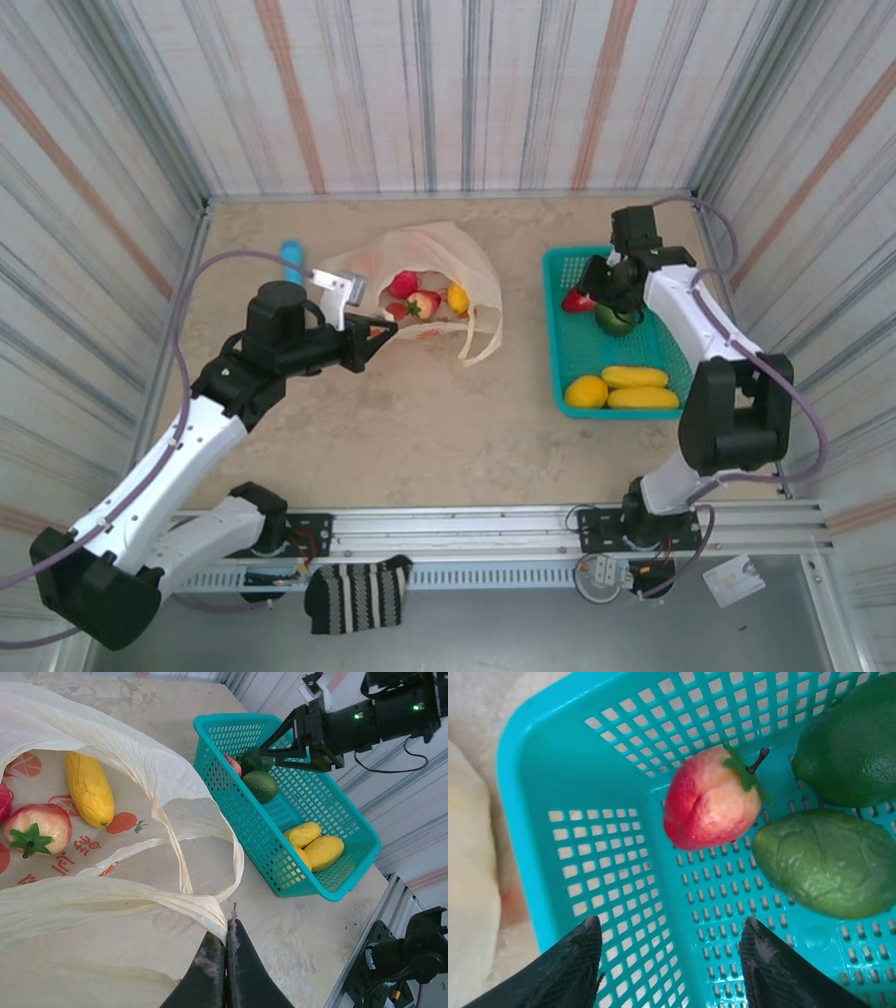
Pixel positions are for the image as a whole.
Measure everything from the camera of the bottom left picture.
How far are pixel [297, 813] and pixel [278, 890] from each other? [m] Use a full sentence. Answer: Measured in 3D, the distance from pixel [297, 813] to pixel [278, 890] is 0.225 m.
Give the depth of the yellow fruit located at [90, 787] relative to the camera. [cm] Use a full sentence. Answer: The estimated depth of the yellow fruit located at [90, 787] from the camera is 33.8 cm.
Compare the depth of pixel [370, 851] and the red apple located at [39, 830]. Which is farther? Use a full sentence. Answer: Measured from the camera, the farther of pixel [370, 851] and the red apple located at [39, 830] is pixel [370, 851].
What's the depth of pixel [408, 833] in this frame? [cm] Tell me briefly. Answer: Pixel [408, 833] appears at a camera distance of 66.1 cm.
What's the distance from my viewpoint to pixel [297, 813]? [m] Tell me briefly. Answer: The camera sees pixel [297, 813] at a depth of 0.603 m.
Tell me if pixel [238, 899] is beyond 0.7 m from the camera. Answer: no
